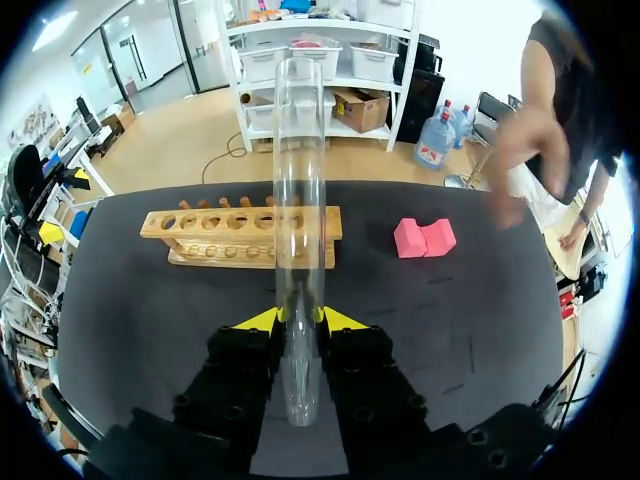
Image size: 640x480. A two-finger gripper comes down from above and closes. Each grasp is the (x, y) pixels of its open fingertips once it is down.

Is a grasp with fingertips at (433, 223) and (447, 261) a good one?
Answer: Yes

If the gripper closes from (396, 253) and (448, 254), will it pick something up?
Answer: Yes

